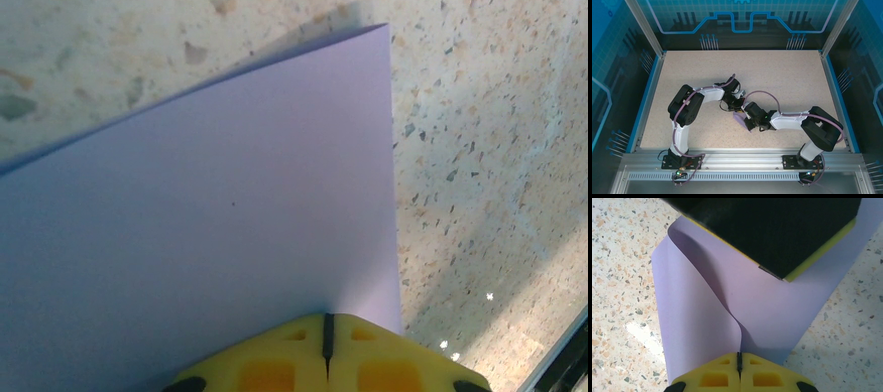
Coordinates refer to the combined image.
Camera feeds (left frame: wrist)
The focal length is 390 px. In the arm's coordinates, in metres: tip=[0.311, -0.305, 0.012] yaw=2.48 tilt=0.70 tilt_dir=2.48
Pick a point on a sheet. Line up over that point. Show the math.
Sheet: at (222, 213)
Going straight down, the gripper lands at: (323, 331)
Gap right in the picture ≈ -0.021 m
Gap up in the picture ≈ 0.040 m
Picture right, in the arm's axes = (cos(yaw), sin(yaw)) = (cos(2.48), sin(2.48)) = (-0.789, 0.614)
Picture up, in the arm's axes = (-sin(yaw), cos(yaw)) = (-0.614, -0.789)
Move = gap right * picture right + gap up * picture up = -0.021 * (-0.789, 0.614) + 0.040 * (-0.614, -0.789) = (-0.008, -0.044) m
Goal = tip + move = (0.311, -0.305) + (-0.008, -0.044) = (0.303, -0.349) m
Distance to move = sqrt((-0.008)^2 + (-0.044)^2) = 0.045 m
Lined up already (within 0.02 m)? 0.045 >= 0.02, so no
